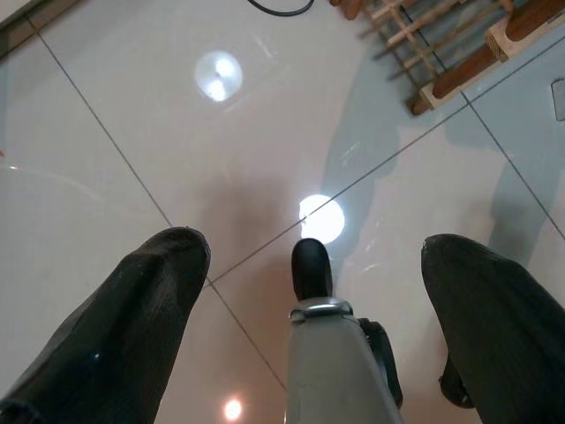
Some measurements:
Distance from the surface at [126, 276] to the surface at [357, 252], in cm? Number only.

62.0

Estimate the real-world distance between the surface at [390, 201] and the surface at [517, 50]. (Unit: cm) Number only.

32.5

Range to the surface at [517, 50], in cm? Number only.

38.0

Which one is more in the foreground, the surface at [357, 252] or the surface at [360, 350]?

surface at [360, 350]

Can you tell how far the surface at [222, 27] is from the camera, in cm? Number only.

65.3

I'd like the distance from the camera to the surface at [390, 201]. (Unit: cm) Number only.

66.2

